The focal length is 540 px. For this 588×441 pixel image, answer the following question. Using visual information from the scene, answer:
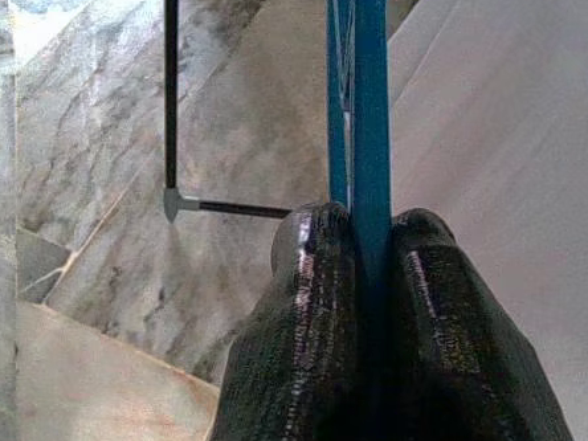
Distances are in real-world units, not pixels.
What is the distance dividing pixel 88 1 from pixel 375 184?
4.087 ft

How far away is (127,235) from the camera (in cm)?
90.8

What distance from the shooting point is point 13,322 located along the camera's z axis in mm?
812

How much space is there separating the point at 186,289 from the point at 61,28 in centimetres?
62.6

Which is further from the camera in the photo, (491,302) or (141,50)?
(141,50)

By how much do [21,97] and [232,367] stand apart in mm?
1091

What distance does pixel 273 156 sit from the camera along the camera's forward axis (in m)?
1.02

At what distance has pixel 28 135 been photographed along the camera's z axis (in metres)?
0.97

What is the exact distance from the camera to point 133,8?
116.3cm

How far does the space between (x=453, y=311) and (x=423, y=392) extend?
0.033 ft

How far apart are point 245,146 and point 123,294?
0.36 meters

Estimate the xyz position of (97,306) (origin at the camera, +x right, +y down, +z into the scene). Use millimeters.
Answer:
(-305, 134, 843)

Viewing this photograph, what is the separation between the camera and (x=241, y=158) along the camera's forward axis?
1020 mm

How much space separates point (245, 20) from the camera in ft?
3.91

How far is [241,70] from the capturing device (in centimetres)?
112.2

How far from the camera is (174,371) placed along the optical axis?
31.99 inches

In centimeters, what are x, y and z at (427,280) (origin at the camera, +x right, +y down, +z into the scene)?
(1.7, 0.8, 6.8)

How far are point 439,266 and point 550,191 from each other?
0.23 metres

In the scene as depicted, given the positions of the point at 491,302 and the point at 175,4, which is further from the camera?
the point at 175,4

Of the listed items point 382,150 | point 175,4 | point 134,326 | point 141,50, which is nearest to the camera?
point 382,150

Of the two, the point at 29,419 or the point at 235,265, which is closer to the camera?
the point at 29,419

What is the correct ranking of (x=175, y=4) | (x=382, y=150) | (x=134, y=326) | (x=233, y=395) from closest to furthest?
1. (x=233, y=395)
2. (x=382, y=150)
3. (x=175, y=4)
4. (x=134, y=326)

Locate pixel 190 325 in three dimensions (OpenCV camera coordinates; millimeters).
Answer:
(-163, 165, 851)
